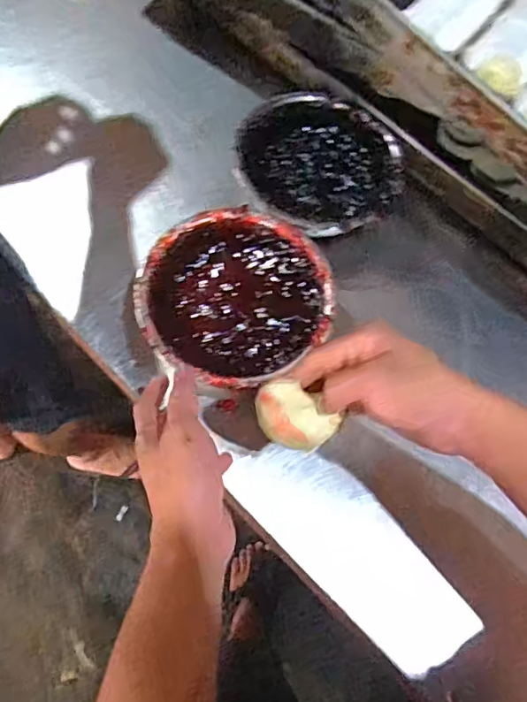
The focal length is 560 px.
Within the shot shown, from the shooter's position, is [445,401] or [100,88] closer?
[445,401]

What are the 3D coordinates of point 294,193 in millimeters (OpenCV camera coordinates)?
(35, -178, 630)

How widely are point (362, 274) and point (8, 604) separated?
1108 millimetres

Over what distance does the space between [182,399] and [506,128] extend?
0.357 m

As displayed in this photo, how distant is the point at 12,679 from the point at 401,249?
3.991ft

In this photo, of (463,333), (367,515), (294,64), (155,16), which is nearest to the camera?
(367,515)

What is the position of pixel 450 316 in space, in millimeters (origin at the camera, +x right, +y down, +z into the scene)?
(206, -38, 616)

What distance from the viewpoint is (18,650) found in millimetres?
1216

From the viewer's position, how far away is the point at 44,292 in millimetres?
619

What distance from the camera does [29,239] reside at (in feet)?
2.064

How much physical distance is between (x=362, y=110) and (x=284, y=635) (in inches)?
21.60

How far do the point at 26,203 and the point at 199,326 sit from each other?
0.277 metres

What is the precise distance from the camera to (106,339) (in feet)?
1.862

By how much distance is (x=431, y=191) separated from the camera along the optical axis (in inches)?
25.54

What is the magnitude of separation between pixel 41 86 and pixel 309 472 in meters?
0.570

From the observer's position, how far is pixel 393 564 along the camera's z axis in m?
0.511

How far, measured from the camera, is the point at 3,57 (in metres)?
0.714

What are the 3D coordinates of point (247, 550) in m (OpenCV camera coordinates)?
(-0.015, 0.180, 0.504)

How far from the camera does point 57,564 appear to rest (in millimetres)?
1280

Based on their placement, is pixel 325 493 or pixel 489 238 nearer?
pixel 325 493

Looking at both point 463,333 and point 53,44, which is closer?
point 463,333

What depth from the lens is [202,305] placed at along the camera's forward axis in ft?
1.769

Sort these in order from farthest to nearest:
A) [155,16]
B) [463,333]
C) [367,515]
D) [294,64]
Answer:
[155,16] > [294,64] > [463,333] > [367,515]
